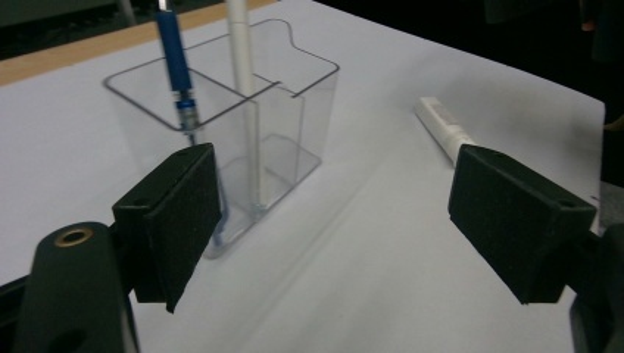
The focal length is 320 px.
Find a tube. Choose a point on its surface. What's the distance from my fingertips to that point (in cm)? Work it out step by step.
Where the fingertips would meet: pixel (340, 182), depth ≈ 11.2 cm
Tube: pixel (442, 125), depth ≈ 29.6 cm
Forward = object depth - fingertip depth = 29.6 - 11.2 = 18.4 cm
Right of the fingertips ≈ 11.1 cm
Down from the fingertips ≈ -4.9 cm
Straight-line distance = √(forward² + right² + down²) = √(18.4² + 11.1² + (-4.9)²) = 22.0 cm
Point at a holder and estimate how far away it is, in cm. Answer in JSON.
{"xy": [295, 111], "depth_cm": 19.1}
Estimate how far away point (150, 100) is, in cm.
17.4
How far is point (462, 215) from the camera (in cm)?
10.2
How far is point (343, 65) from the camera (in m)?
0.407
